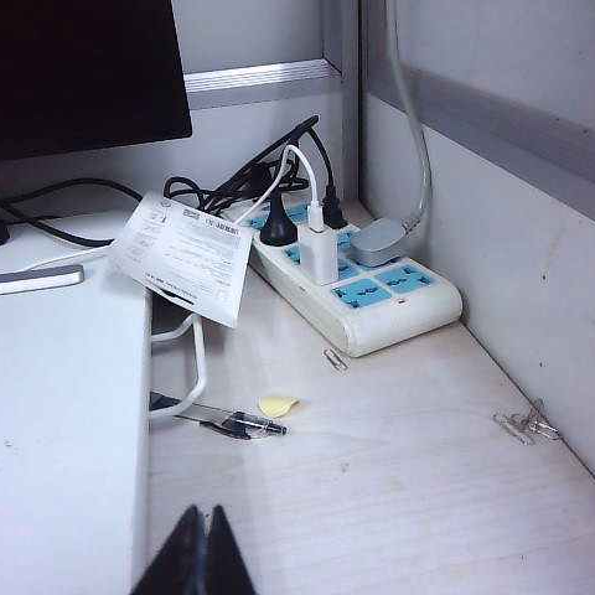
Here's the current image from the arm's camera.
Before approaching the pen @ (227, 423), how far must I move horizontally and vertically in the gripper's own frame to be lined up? 1.6 cm left, 18.4 cm down
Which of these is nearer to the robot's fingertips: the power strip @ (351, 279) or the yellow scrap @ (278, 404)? the yellow scrap
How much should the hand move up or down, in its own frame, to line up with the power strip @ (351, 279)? 14.6 cm down
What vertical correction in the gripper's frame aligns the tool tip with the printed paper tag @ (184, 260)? 13.3 cm down
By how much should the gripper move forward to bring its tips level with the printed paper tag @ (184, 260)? about 34.0 cm
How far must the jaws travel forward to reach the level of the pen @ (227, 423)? about 21.0 cm
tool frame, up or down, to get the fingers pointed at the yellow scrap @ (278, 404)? down
